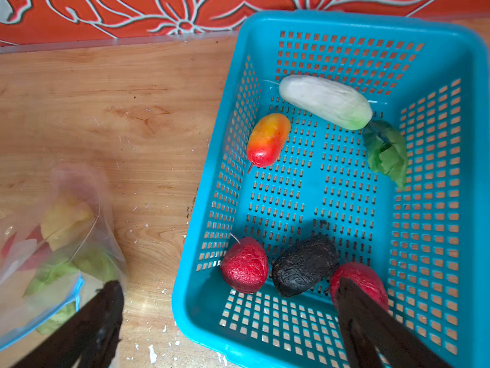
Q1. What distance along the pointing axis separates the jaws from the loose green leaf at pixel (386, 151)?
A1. Roughly 20.2 centimetres ahead of the tips.

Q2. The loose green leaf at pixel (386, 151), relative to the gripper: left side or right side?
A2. I'm going with right.

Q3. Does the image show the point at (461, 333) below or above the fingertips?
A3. The point at (461, 333) appears below the fingertips in the image.

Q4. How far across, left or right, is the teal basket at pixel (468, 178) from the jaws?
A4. That's 22.6 centimetres right.

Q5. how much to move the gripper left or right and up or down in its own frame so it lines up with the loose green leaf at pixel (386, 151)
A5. The gripper should go 20.9 centimetres right and 2.9 centimetres down.

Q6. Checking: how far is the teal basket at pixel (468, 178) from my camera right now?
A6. Roughly 20.7 centimetres from the viewpoint.

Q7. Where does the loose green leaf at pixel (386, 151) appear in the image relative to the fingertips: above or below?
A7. The loose green leaf at pixel (386, 151) appears above the fingertips in the image.

